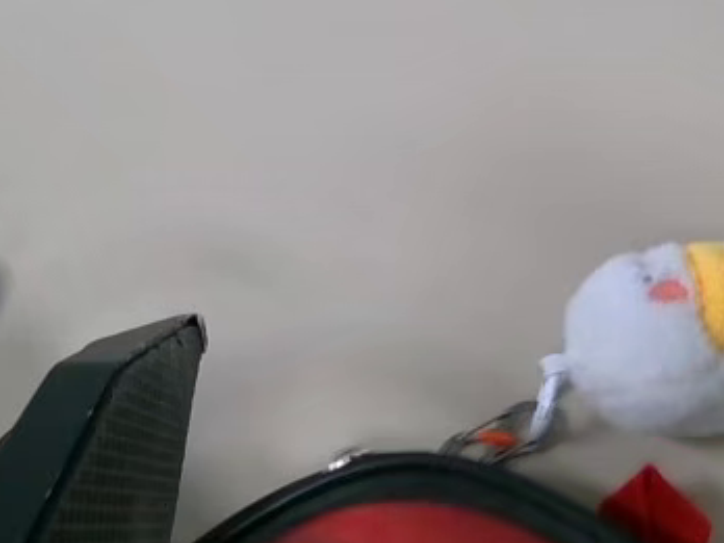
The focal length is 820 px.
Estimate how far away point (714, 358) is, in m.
0.193
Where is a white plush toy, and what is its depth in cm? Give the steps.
Location: (652, 354)
Edge pixels: (696, 244), (696, 435)
Span in the image = 435 - 244 = 191 px
Physical span ≈ 4.8 cm
Depth = focal length * physical span / span in the image = 820 * 4.8 / 191 = 20.6 cm
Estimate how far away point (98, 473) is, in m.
0.070
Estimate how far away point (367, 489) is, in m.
0.220
